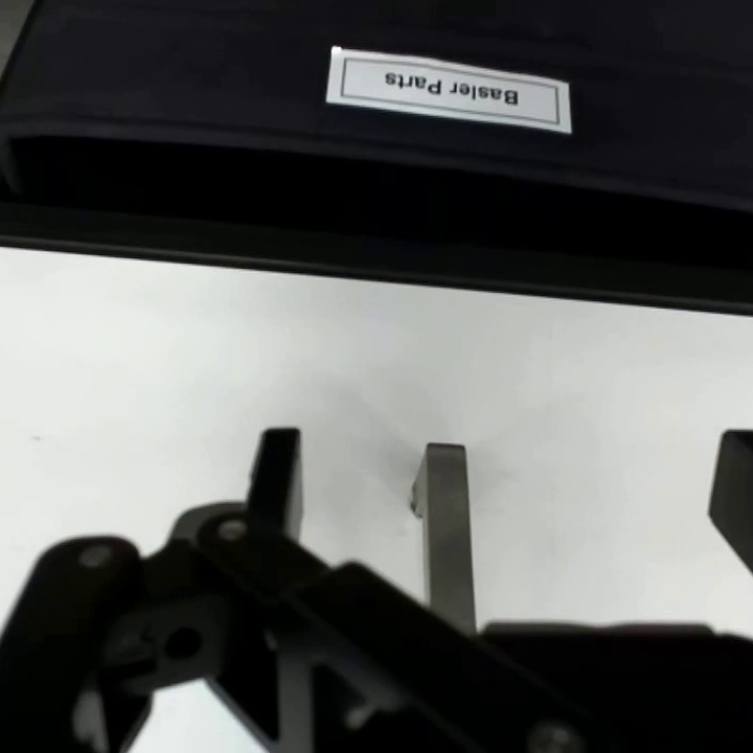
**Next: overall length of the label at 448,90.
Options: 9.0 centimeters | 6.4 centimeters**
9.0 centimeters

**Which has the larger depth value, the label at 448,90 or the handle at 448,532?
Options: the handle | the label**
the label

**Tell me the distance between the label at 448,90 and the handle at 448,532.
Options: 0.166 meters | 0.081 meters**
0.166 meters

